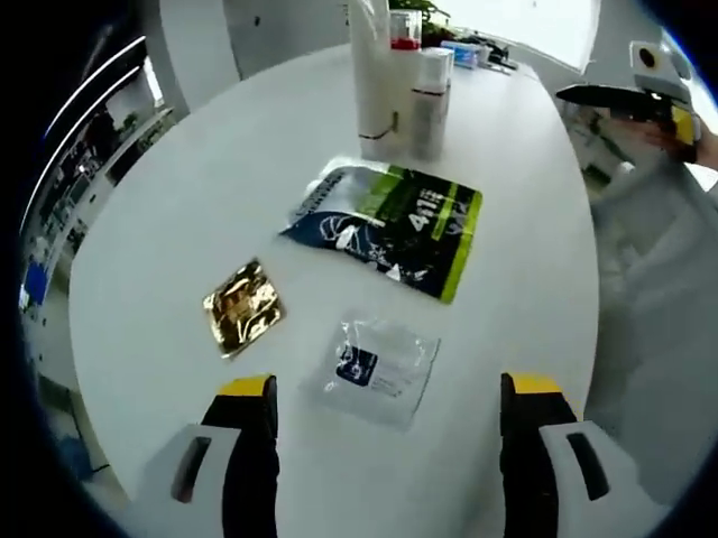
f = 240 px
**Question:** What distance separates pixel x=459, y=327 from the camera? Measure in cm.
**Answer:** I'd say 15.1cm.

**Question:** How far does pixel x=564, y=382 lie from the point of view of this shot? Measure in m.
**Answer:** I'd estimate 0.126m.

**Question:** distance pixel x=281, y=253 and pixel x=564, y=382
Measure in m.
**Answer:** Estimated: 0.246m.

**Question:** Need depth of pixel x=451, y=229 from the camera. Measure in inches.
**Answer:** Approximately 7.2in.

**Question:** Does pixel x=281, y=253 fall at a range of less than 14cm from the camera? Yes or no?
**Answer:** No

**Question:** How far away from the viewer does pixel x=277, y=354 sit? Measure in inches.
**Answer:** The depth is 5.7in.

